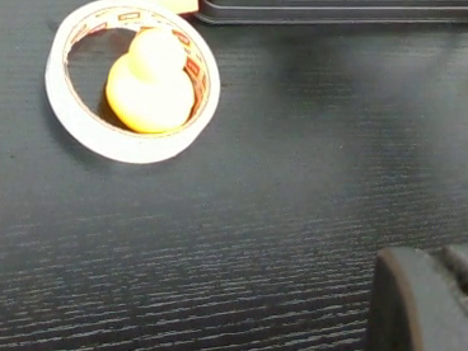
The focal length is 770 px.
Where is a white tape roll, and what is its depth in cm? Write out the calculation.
Position in the image: (134, 14)
Opposite edges: (54, 42), (209, 119)
Apparent span = √((209 − 54)² + (119 − 42)²) = 173 px
True span ≈ 9.3 cm
Depth = focal length × true span ÷ apparent span = 770 × 9.3 ÷ 173 = 41.4 cm
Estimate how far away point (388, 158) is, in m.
0.453
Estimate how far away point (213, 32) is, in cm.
46.8
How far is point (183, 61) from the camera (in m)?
0.417
